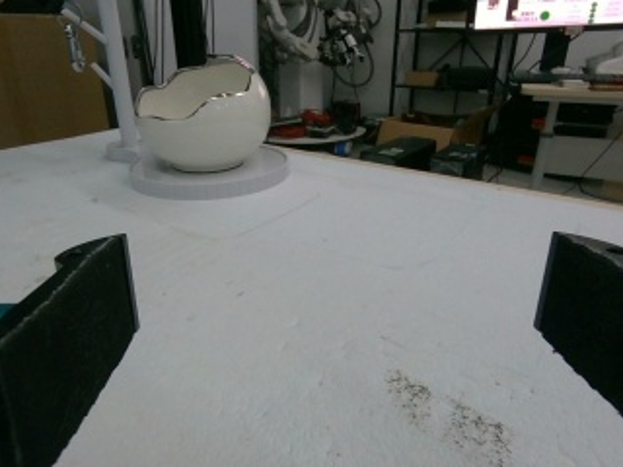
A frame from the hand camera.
### Depth of point (x=468, y=277) from the viewer (mm)? Format: JSON
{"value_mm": 261}

### Tell me how far into the scene point (x=139, y=127) sits, measured from the camera. Measure in mm. Format: JSON
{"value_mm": 392}

### What is the depth value of point (x=285, y=401) (mm)? Format: JSON
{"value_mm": 172}

### How far does point (x=333, y=139) lie from the point of view of this shot (mm)? Format: JSON
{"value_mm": 2828}

### distance camera point (x=271, y=32)
Measure in mm. Format: JSON
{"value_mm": 2688}

### I wonder if point (x=193, y=257) is further away from the camera than point (x=269, y=401). Format: JSON
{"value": true}

### Give the 3D distance separating point (x=468, y=277) and point (x=193, y=257). Measure in mm. Format: JSON
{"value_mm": 176}

